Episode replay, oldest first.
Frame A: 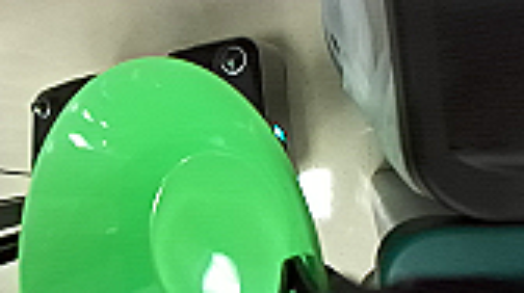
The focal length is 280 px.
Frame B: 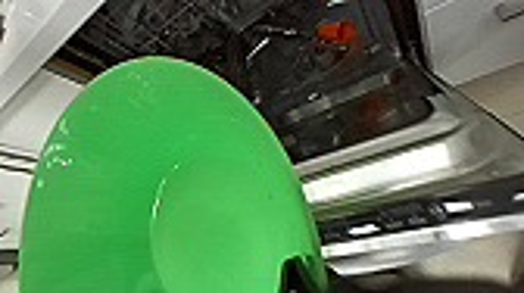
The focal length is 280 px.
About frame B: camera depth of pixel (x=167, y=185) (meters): 0.19
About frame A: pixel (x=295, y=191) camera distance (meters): 0.14
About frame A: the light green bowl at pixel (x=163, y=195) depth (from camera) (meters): 0.20
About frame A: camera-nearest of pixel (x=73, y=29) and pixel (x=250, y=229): pixel (x=250, y=229)
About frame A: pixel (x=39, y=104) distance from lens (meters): 0.72
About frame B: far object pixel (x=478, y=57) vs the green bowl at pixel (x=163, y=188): pixel (x=478, y=57)
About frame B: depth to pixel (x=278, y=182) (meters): 0.13
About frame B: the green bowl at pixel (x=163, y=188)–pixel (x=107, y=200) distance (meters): 0.04
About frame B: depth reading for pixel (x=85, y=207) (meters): 0.19
